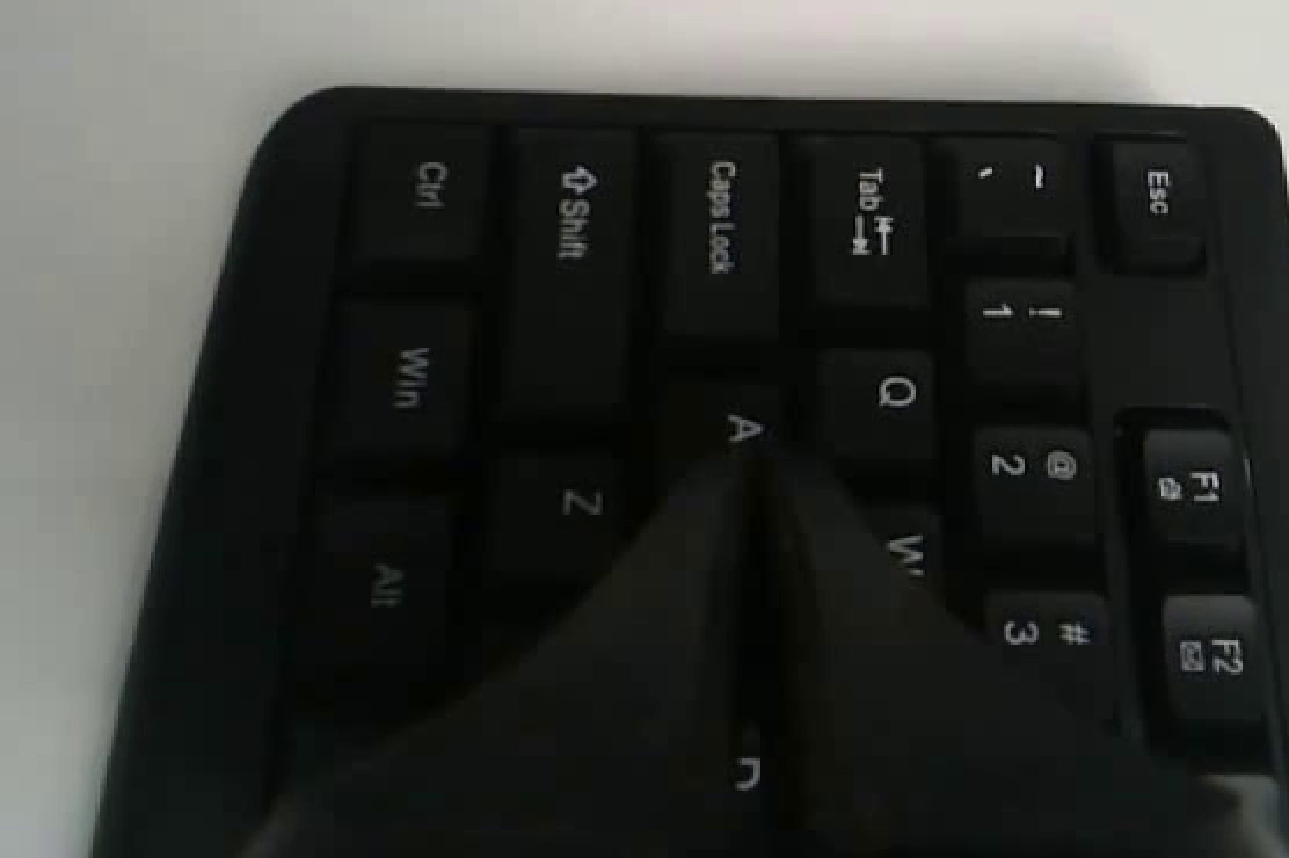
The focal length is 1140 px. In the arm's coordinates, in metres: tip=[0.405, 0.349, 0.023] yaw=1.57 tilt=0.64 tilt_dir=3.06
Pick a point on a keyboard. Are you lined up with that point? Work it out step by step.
Keyboard: at (583, 219)
Going straight down, the gripper lands at: (733, 585)
Error right in the image: about -0.021 m
Error up in the image: about 0.045 m
Image right, in the arm's axes = (cos(yaw), sin(yaw)) = (cos(1.57), sin(1.57)) = (0.001, 1.000)
Image up, in the arm's axes = (-sin(yaw), cos(yaw)) = (-1.000, 0.001)
Move = error right * image right + error up * image up = -0.021 * (0.001, 1.000) + 0.045 * (-1.000, 0.001) = (-0.045, -0.021) m
Target = tip + move = (0.405, 0.349) + (-0.045, -0.021) = (0.360, 0.328) m
Length of the move = sqrt((-0.045)^2 + (-0.021)^2) = 0.050 m
Lined up (within 0.02 m)? 0.050 >= 0.02, so no
